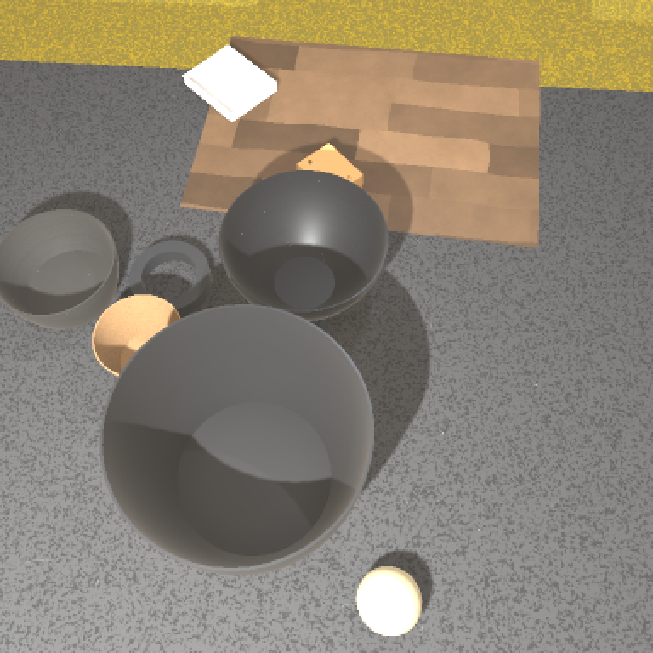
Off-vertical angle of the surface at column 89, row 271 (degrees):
90
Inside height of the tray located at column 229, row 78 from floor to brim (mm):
16
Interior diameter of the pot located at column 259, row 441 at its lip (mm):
249
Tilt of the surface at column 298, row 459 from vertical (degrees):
90
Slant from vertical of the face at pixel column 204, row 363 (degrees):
10
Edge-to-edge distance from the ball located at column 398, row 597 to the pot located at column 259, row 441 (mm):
60
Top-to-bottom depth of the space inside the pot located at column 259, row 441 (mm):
189
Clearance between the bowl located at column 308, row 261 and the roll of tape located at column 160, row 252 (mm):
52
